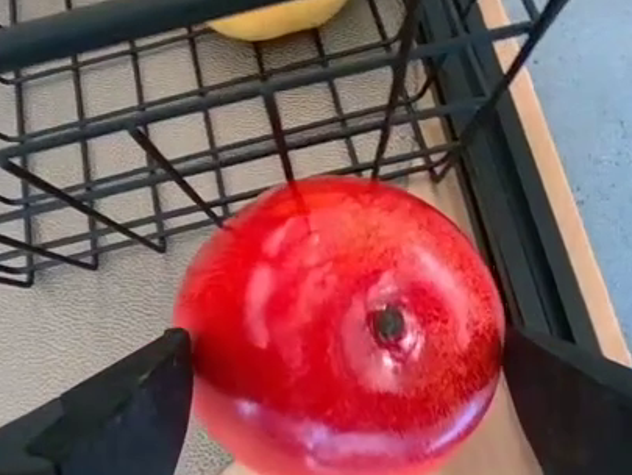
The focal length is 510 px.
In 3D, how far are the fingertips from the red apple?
The gap from the gripper tips to the red apple is around 1.8 cm.
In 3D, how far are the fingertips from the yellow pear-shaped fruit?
The gap from the gripper tips to the yellow pear-shaped fruit is around 13.8 cm.
